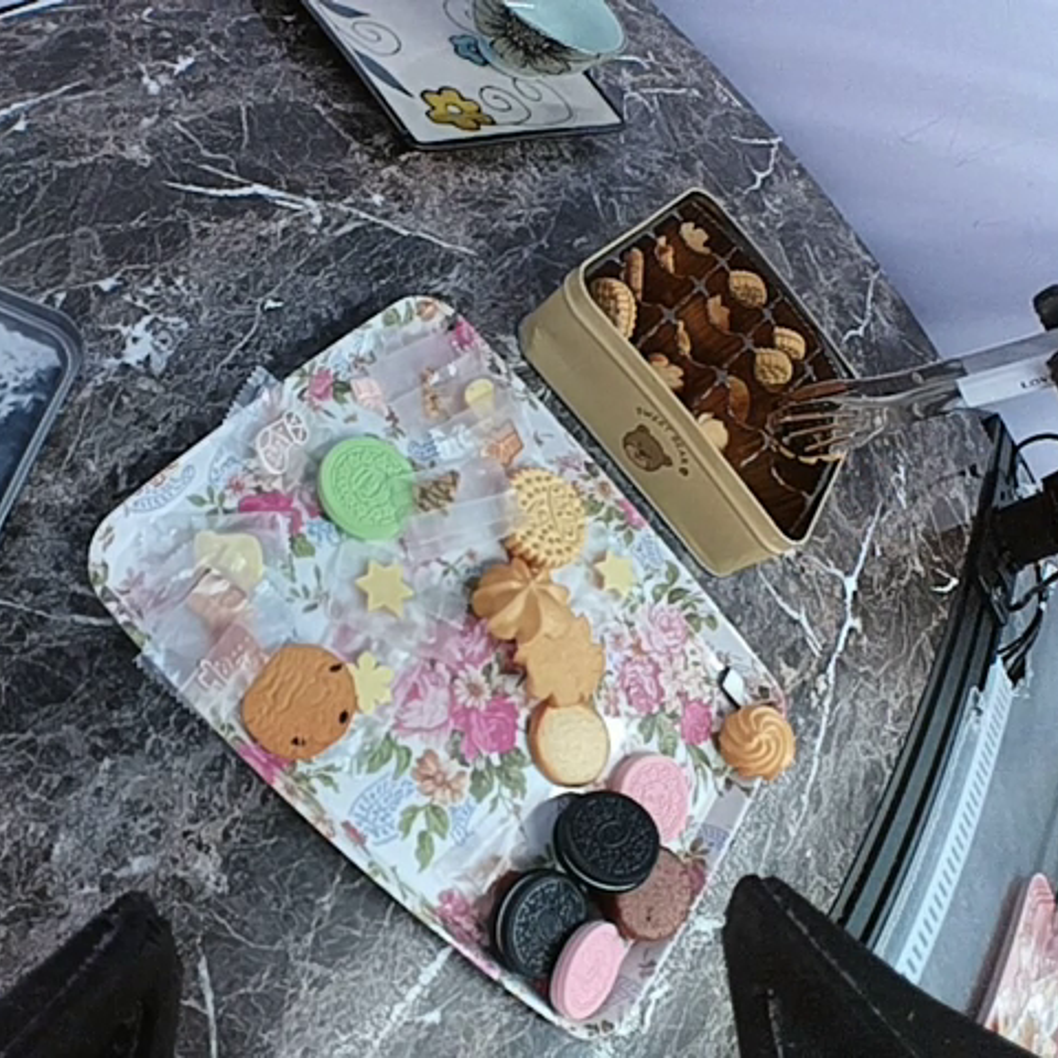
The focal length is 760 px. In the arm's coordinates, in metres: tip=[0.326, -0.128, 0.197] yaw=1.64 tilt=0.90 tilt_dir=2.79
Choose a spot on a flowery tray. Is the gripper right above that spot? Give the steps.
Flowery tray: pixel (428, 794)
Where the gripper would land: (219, 860)
Error right in the picture ≈ 0.081 m
Error up in the picture ≈ 0.027 m
Picture right, in the arm's axes = (cos(yaw), sin(yaw)) = (cos(1.64), sin(1.64)) = (-0.069, 0.998)
Picture up, in the arm's axes = (-sin(yaw), cos(yaw)) = (-0.998, -0.069)
Move = error right × picture right + error up × picture up = 0.081 × (-0.069, 0.998) + 0.027 × (-0.998, -0.069) = (-0.033, 0.079) m
New position = tip + move = (0.326, -0.128) + (-0.033, 0.079) = (0.293, -0.049) m
Distance to move = √((-0.033)² + 0.079²) = 0.086 m
Lined up (within 0.02 m)? 0.086 ≥ 0.02, so no
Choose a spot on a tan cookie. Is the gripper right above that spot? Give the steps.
Tan cookie: pixel (303, 699)
Where the gripper would land: (219, 860)
Error right in the picture ≈ 0.026 m
Error up in the picture ≈ 0.060 m
Picture right, in the arm's axes = (cos(yaw), sin(yaw)) = (cos(1.64), sin(1.64)) = (-0.069, 0.998)
Picture up, in the arm's axes = (-sin(yaw), cos(yaw)) = (-0.998, -0.069)
Move = error right × picture right + error up × picture up = 0.026 × (-0.069, 0.998) + 0.060 × (-0.998, -0.069) = (-0.062, 0.022) m
New position = tip + move = (0.326, -0.128) + (-0.062, 0.022) = (0.264, -0.106) m
Distance to move = √((-0.062)² + 0.022²) = 0.066 m
Lined up (within 0.02 m)? 0.066 ≥ 0.02, so no
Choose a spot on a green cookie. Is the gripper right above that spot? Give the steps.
Green cookie: pixel (364, 474)
Where the gripper would land: (219, 860)
Error right in the picture ≈ 0.048 m
Error up in the picture ≈ 0.153 m
Picture right, in the arm's axes = (cos(yaw), sin(yaw)) = (cos(1.64), sin(1.64)) = (-0.069, 0.998)
Picture up, in the arm's axes = (-sin(yaw), cos(yaw)) = (-0.998, -0.069)
Move = error right × picture right + error up × picture up = 0.048 × (-0.069, 0.998) + 0.153 × (-0.998, -0.069) = (-0.156, 0.037) m
New position = tip + move = (0.326, -0.128) + (-0.156, 0.037) = (0.170, -0.091) m
Distance to move = √((-0.156)² + 0.037²) = 0.160 m
Lined up (within 0.02 m)? 0.160 ≥ 0.02, so no
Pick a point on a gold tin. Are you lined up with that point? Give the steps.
Gold tin: pixel (732, 523)
Where the gripper would land: (219, 860)
Error right in the picture ≈ 0.235 m
Error up in the picture ≈ 0.154 m
Picture right, in the arm's axes = (cos(yaw), sin(yaw)) = (cos(1.64), sin(1.64)) = (-0.069, 0.998)
Picture up, in the arm's axes = (-sin(yaw), cos(yaw)) = (-0.998, -0.069)
Move = error right × picture right + error up × picture up = 0.235 × (-0.069, 0.998) + 0.154 × (-0.998, -0.069) = (-0.170, 0.224) m
New position = tip + move = (0.326, -0.128) + (-0.170, 0.224) = (0.156, 0.096) m
Distance to move = √((-0.170)² + 0.224²) = 0.281 m
Lined up (within 0.02 m)? 0.281 ≥ 0.02, so no
